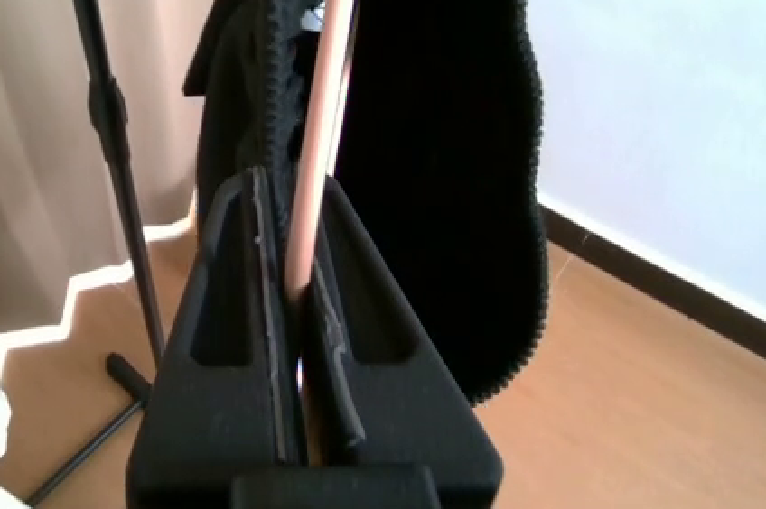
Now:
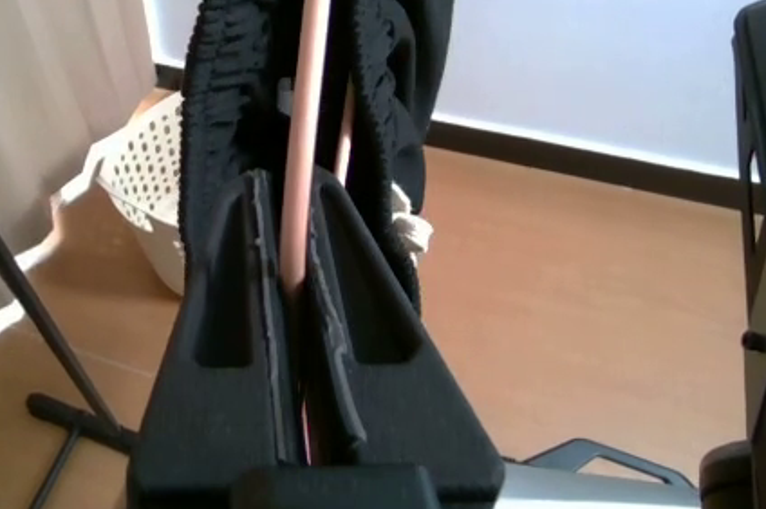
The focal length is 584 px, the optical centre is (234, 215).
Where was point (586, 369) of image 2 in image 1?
out of view
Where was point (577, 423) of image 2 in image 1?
out of view
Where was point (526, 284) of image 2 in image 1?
[640, 437]
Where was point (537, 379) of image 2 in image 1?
out of view
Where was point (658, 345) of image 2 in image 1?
out of view
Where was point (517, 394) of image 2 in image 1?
out of view
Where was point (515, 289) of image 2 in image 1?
[626, 437]
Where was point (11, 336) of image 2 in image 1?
[112, 292]
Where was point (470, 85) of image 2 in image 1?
[647, 207]
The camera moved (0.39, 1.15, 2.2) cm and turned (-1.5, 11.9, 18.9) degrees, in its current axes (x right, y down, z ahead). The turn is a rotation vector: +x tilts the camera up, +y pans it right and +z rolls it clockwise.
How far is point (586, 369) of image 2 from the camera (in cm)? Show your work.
In image 1: out of view, so can't triangulate
Estimated depth ≈ 115.8 cm
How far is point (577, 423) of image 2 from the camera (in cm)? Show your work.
In image 1: out of view, so can't triangulate
Estimated depth ≈ 109.5 cm
